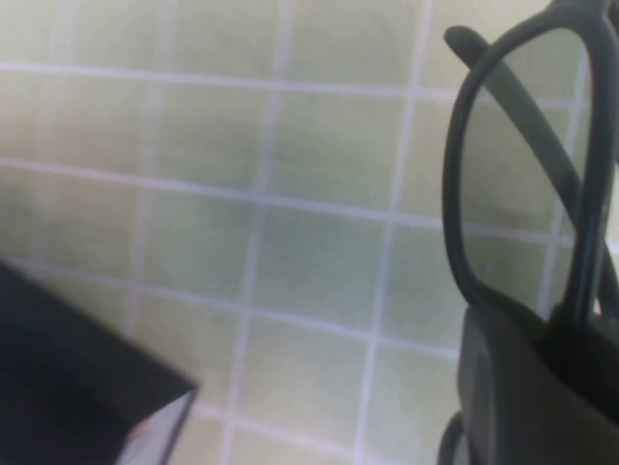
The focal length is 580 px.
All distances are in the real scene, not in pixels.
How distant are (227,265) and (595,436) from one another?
15.9 cm

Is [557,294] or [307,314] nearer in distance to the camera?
[557,294]

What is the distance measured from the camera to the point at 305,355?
204mm

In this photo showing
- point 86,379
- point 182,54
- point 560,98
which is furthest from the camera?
point 182,54

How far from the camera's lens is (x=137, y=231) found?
0.223 meters

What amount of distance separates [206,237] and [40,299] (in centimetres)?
7.5

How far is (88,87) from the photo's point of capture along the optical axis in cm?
23.1

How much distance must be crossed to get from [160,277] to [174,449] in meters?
0.065

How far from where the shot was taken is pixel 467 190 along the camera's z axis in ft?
0.595

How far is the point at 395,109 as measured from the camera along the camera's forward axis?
19.1 cm

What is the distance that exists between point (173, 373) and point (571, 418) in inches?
6.72

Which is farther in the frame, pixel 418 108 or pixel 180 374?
pixel 180 374

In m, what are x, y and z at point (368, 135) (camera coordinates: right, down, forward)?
(0.020, -0.036, 0.194)

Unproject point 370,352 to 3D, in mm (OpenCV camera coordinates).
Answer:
(21, 36, 196)

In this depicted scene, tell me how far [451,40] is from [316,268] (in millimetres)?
85

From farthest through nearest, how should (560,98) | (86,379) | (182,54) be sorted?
1. (182,54)
2. (86,379)
3. (560,98)

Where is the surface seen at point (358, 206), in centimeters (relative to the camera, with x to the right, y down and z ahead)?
(1.7, -1.3, 19.6)

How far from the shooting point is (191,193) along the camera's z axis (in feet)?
0.706

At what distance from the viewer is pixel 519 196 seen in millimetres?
176

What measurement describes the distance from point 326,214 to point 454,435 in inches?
3.21

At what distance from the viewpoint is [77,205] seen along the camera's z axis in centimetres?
23.3

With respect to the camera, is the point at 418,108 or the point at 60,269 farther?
the point at 60,269

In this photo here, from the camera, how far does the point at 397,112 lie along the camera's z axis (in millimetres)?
191
